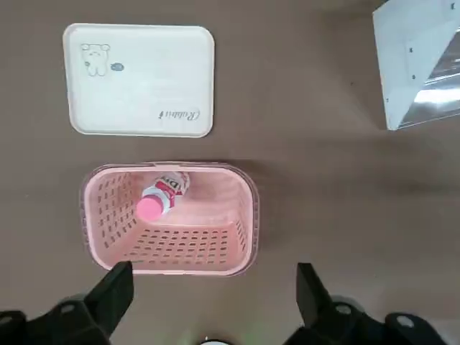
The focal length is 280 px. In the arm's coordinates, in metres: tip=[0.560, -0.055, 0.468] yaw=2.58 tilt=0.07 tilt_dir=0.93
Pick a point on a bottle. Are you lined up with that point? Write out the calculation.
Bottle: pixel (160, 197)
Where the gripper would land: (230, 171)
Offset right in the image: about -0.111 m
Offset up in the image: about -0.038 m
Image right, in the arm's axes = (cos(yaw), sin(yaw)) = (cos(2.58), sin(2.58)) = (-0.846, 0.533)
Image up, in the arm's axes = (-sin(yaw), cos(yaw)) = (-0.533, -0.846)
Move = offset right * image right + offset up * image up = -0.111 * (-0.846, 0.533) + (-0.038) * (-0.533, -0.846) = (0.114, -0.027) m
Target = tip + move = (0.560, -0.055) + (0.114, -0.027) = (0.674, -0.082) m
Length of the move = sqrt(0.114^2 + (-0.027)^2) = 0.117 m
Lined up (within 0.02 m)? 0.117 >= 0.02, so no
